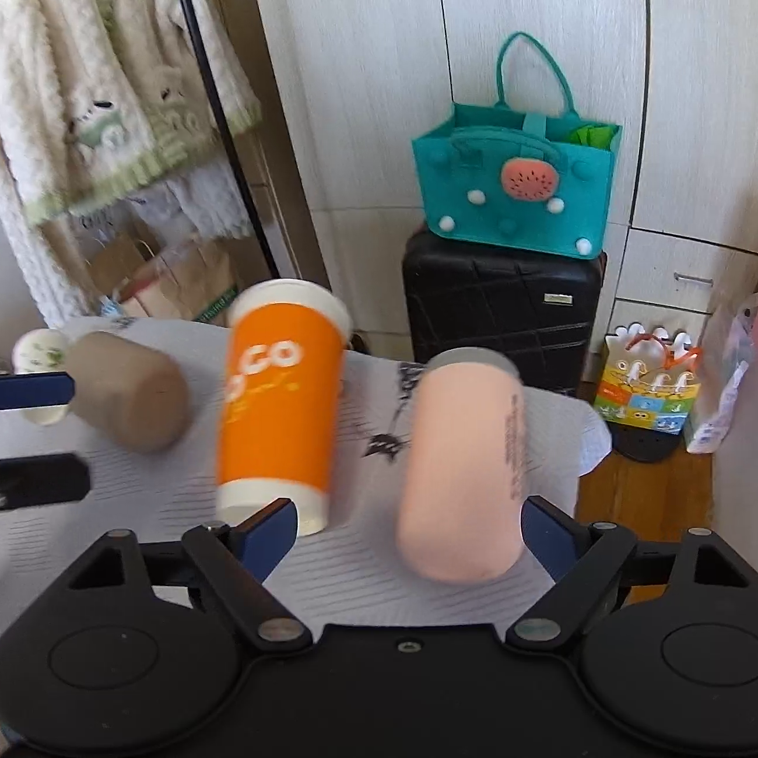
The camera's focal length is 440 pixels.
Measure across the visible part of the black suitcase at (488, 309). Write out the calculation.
Real size ~ 33.9 cm
Opposite edges: (406, 297), (593, 326)
Size in the image = sqrt((593 - 406)**2 + (326 - 297)**2) = 189 px
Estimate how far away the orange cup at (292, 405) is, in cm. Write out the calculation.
Real size ~ 6.3 cm
Opposite edges: (225, 398), (337, 411)
Size in the image = sqrt((337 - 225)**2 + (411 - 398)**2) = 113 px
Distance = focal length * real size / size in the image = 440 * 6.3 / 113 = 24.5 cm
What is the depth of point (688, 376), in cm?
81.2
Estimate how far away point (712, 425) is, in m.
0.843
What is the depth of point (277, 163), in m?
0.993
